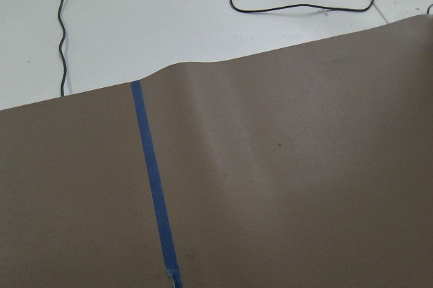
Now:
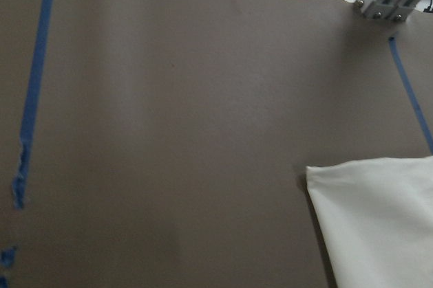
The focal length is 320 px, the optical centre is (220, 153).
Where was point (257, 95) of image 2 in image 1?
[376, 152]
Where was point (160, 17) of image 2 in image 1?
[249, 95]
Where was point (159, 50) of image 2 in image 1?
[261, 132]
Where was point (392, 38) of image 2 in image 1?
out of view
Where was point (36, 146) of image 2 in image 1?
[185, 274]
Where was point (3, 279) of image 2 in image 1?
out of view
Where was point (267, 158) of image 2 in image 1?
[415, 224]
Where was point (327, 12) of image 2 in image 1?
[412, 33]
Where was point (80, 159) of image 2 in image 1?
[230, 278]
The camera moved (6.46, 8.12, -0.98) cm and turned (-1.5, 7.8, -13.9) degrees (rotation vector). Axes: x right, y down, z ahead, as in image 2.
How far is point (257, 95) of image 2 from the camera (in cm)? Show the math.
In image 1: (376, 152)
Lens distortion: small
Without the rotation = (376, 152) rotated by (1.5, -7.8, 13.9) degrees = (322, 174)
Parallax in y = 174 - 95 = 79 px
Pixels from centre = 174 - 153 = 21 px
Depth = (focal length * move down - pixels from centre * move ahead) / parallax = (320 * 8.12 - 21 * (-0.98)) / 79 = (2598.4 - (-20.58)) / 79 = 2618.98 / 79 = 33.2 cm
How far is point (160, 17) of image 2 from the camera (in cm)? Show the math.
In image 1: (249, 95)
Lens distortion: small
Without the rotation = (249, 95) rotated by (1.5, -7.8, 13.9) degrees = (220, 90)
Parallax in y = 90 - 17 = 73 px
Pixels from centre = 90 - 153 = -63 px
Depth = (focal length * move down - pixels from centre * move ahead) / parallax = (320 * 8.12 - (-63) * (-0.98)) / 73 = (2598.4 - 61.74) / 73 = 2536.66 / 73 = 34.7 cm
